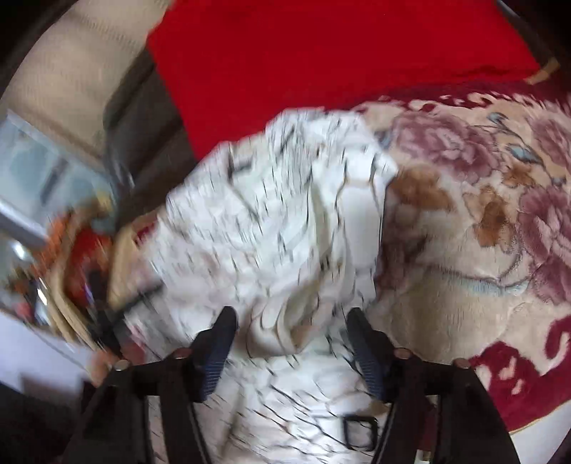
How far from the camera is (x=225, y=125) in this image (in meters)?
0.428

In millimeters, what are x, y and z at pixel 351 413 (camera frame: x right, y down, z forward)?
(43, 113, 117)

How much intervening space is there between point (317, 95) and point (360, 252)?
1.155 feet

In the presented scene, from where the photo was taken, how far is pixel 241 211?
289mm

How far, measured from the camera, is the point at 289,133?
25.0cm

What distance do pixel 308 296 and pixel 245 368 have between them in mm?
97

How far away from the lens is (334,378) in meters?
0.134

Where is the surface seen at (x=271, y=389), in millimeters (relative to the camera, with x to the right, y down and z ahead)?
(-15, 112, 151)

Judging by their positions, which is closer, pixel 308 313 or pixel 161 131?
pixel 308 313

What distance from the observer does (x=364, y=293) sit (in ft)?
0.496

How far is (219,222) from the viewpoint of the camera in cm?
30.2

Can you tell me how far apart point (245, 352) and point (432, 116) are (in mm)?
330

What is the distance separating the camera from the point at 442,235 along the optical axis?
0.426ft

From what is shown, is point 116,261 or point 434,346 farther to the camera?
point 116,261

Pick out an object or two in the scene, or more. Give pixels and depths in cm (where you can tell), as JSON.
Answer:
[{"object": "coat", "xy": [278, 221]}, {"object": "black buckle", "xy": [360, 431], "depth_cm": 10.6}]

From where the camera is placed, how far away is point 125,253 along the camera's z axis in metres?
0.654

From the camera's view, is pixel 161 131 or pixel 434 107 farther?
pixel 161 131
